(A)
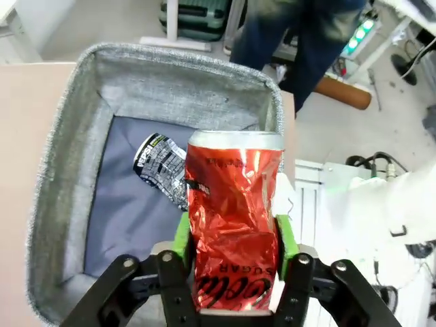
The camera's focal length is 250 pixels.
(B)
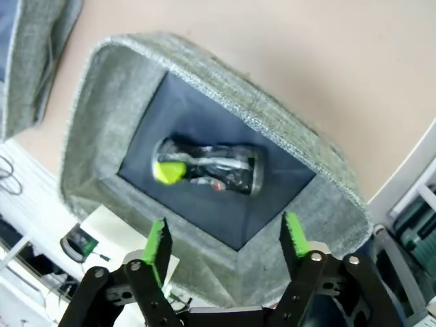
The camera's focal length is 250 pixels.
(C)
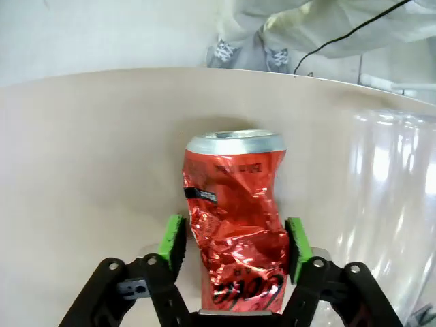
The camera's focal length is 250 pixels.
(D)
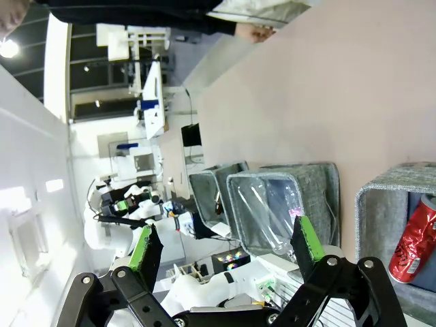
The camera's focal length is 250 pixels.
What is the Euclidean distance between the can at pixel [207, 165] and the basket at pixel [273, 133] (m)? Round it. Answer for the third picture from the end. That's roughly 0.12 m.
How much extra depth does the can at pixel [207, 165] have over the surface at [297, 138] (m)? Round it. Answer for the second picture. About 0.08 m.
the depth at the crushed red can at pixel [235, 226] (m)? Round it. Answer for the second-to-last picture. Somewhere near 0.12 m.
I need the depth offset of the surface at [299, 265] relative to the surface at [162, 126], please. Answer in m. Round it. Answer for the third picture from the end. Looks like -0.18 m.
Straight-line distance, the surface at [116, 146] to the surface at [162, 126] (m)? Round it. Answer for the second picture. ~0.07 m
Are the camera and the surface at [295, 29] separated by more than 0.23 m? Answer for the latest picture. Yes
